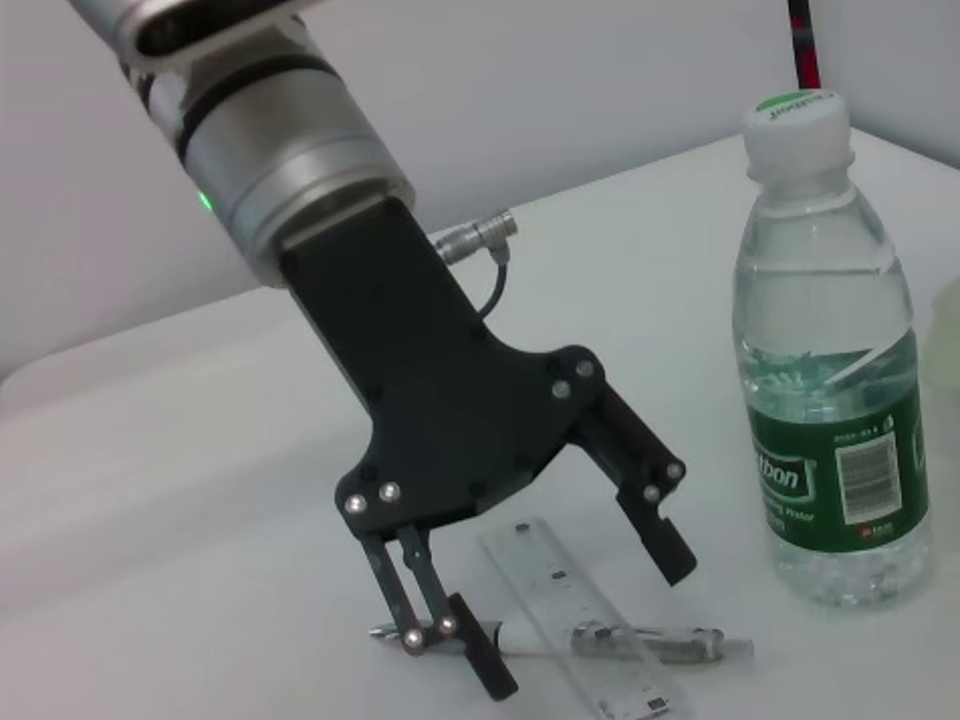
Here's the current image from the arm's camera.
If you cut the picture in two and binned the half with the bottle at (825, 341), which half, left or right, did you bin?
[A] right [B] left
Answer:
A
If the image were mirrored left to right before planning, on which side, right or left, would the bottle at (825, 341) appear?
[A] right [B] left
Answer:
B
